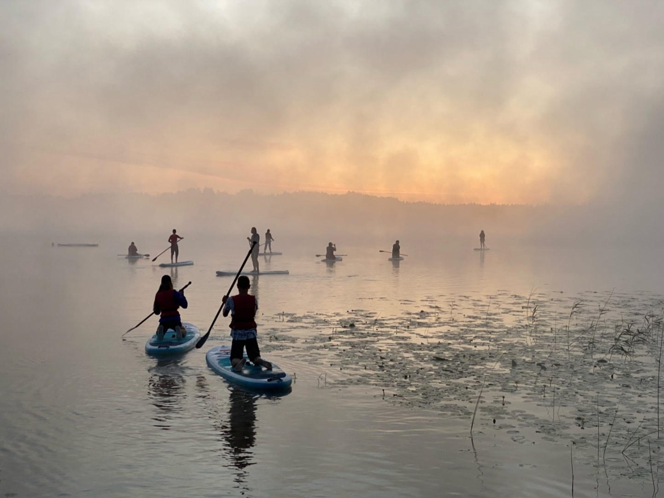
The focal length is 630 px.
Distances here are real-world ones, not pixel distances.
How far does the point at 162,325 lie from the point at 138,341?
4.08ft

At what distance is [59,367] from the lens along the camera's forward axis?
12.4m

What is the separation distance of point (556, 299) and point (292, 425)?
18.0 metres

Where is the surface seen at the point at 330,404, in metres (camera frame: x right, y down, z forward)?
(-0.02, 2.46, 10.05)

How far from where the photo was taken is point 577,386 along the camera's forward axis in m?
11.3

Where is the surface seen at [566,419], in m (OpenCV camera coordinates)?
(3.47, 2.52, 9.38)

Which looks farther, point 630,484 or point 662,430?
point 662,430

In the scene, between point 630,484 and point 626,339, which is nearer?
point 630,484

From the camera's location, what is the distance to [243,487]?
6.89m

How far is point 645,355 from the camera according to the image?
46.1 feet

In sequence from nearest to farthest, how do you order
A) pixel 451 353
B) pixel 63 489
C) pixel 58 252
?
pixel 63 489, pixel 451 353, pixel 58 252

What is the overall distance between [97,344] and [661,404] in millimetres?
11742

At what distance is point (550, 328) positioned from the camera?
17440mm

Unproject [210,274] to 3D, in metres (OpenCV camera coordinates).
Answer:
(-6.63, 1.40, 34.72)

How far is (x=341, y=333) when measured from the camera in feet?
53.5

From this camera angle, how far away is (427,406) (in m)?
9.92

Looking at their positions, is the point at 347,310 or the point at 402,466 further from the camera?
the point at 347,310

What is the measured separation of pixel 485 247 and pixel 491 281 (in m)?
42.6

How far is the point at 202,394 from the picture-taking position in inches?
418

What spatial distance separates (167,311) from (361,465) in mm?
8252

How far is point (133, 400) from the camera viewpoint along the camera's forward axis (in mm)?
10132

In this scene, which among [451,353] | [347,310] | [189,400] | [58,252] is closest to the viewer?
[189,400]

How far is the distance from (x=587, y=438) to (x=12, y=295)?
73.7 feet
